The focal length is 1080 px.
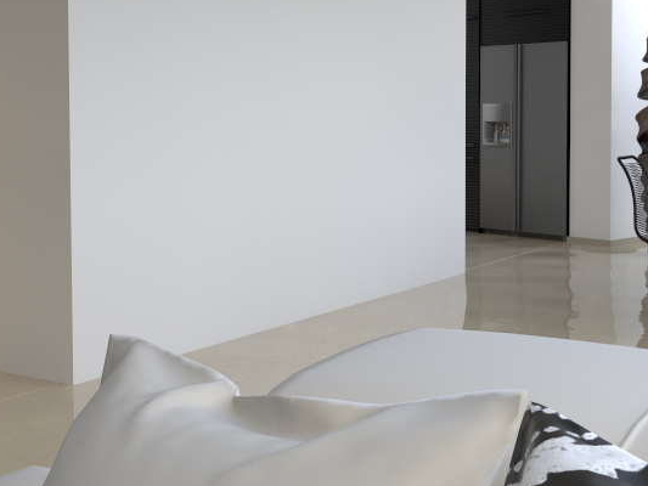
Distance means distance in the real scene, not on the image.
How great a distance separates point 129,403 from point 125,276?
3.95 m

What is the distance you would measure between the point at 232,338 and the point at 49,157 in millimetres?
1481

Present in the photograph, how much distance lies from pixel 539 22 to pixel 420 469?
931 centimetres

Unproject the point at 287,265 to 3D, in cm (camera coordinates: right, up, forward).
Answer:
(-20, -12, 601)

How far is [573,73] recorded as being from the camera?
9457 millimetres

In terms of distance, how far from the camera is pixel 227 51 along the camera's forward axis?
214 inches

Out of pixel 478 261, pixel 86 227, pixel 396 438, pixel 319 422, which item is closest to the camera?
pixel 396 438

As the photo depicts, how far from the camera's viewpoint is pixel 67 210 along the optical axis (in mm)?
4650

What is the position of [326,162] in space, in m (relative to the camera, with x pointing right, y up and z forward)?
(0.01, 0.47, 6.27)

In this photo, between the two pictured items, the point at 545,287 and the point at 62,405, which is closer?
the point at 62,405

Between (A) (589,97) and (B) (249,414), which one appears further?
(A) (589,97)

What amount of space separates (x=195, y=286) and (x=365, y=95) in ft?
6.17

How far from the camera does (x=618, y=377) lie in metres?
1.34

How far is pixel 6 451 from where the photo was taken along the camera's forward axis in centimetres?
383

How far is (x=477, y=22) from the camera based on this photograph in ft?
33.5

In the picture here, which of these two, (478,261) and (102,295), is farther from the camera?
(478,261)

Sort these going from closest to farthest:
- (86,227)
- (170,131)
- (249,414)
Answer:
(249,414) < (86,227) < (170,131)

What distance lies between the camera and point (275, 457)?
0.87m

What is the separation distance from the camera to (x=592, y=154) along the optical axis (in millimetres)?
9397

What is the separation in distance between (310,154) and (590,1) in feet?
14.0

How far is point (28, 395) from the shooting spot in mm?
4566

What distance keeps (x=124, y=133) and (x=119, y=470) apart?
4.04 meters

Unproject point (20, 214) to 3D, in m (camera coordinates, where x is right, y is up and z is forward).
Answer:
(-1.35, 0.13, 4.82)
